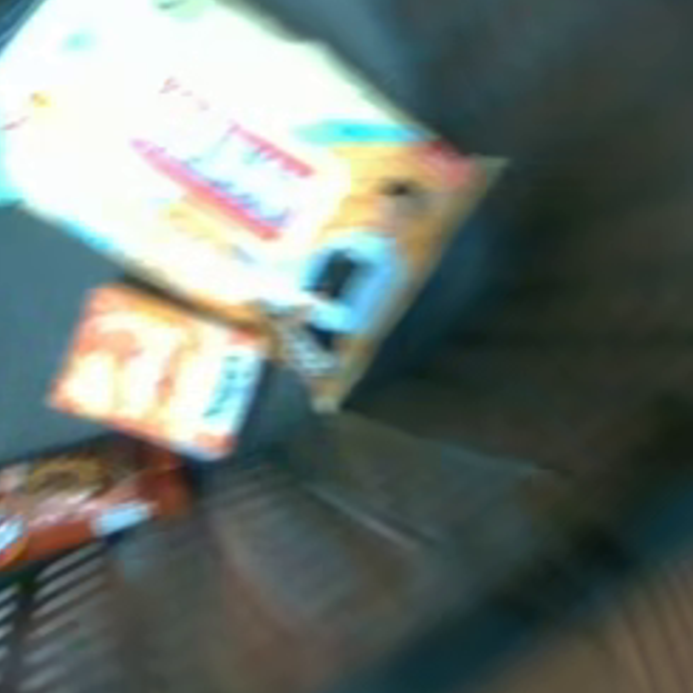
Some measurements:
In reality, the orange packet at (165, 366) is 5.4 centimeters wide.
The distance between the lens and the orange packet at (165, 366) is 37.9 centimeters.
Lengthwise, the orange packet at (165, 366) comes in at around 7.7 centimeters.
